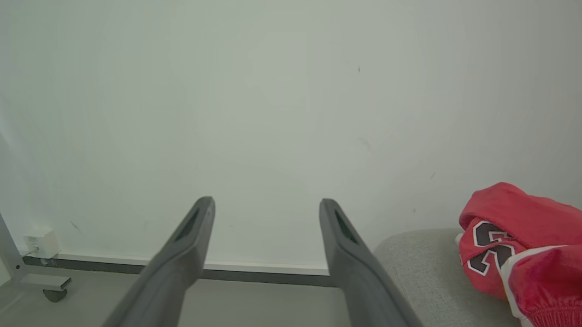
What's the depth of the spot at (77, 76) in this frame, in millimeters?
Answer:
Roughly 654 millimeters from the viewpoint.
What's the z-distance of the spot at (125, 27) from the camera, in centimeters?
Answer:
Estimated at 60.9 centimeters.
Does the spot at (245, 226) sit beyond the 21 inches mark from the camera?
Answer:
Yes.
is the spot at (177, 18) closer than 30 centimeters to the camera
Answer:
No.
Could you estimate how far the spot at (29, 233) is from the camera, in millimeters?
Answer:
About 788 millimeters.
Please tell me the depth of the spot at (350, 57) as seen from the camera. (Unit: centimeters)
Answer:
The spot at (350, 57) sits about 58.8 centimeters away.
